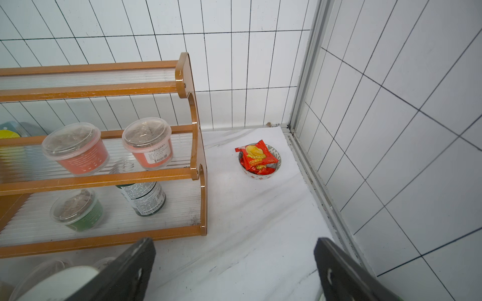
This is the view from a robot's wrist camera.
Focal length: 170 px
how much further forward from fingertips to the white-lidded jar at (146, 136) approx. 19.8 centimeters
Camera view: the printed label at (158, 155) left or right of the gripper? left
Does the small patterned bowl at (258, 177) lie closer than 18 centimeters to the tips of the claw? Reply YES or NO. NO
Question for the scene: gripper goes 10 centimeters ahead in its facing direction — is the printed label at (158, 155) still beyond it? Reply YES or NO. YES
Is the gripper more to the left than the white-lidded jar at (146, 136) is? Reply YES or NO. NO
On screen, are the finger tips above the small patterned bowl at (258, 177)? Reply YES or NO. NO
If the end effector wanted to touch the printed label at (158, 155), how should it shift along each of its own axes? left 13.5 centimeters, down 4.9 centimeters and forward 19.4 centimeters
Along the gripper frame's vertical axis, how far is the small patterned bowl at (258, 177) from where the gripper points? down 16.6 centimeters
